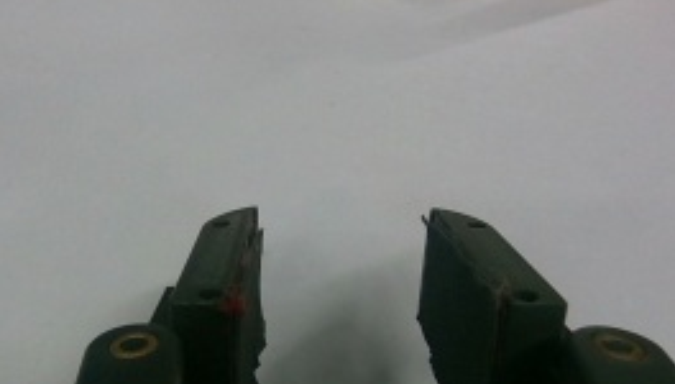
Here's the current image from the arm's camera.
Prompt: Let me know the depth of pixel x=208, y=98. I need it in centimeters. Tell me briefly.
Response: Around 16.8 centimeters.

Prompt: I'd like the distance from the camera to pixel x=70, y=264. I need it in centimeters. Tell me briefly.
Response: Depth: 12.9 centimeters.

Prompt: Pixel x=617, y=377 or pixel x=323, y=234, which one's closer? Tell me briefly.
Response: Looks like pixel x=617, y=377.

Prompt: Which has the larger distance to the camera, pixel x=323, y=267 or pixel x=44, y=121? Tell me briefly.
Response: My answer is pixel x=44, y=121.

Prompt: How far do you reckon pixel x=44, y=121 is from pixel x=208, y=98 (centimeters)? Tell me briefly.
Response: approx 4.9 centimeters

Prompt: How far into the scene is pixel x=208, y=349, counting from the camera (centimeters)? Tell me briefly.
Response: Close to 7.1 centimeters.

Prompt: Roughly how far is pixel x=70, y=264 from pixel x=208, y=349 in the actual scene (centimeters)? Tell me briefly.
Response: ~7.5 centimeters

